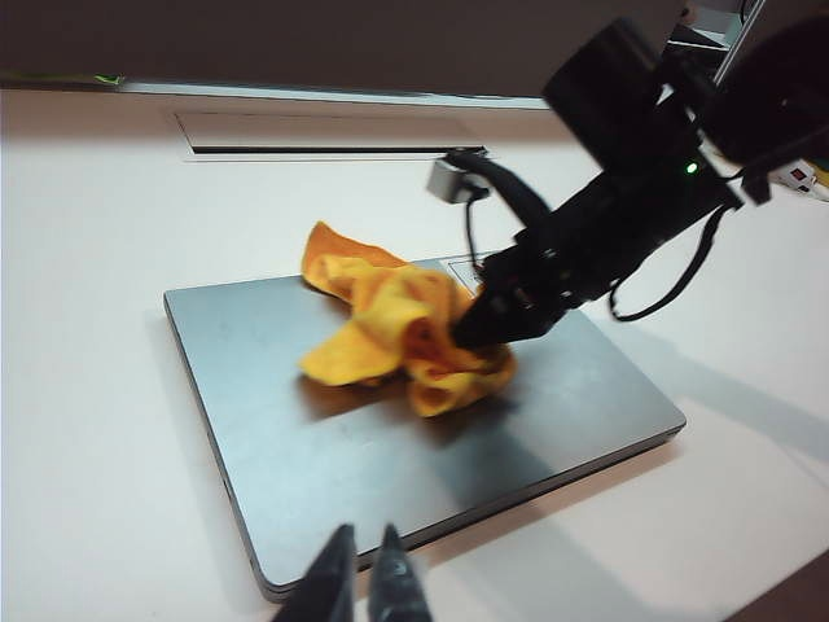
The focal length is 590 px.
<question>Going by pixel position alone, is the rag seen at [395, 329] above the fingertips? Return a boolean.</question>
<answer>true</answer>
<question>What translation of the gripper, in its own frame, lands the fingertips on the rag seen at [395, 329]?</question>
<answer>left 1.3 cm, down 11.5 cm, forward 26.3 cm</answer>
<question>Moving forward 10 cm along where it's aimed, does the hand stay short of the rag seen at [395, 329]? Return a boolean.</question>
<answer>true</answer>
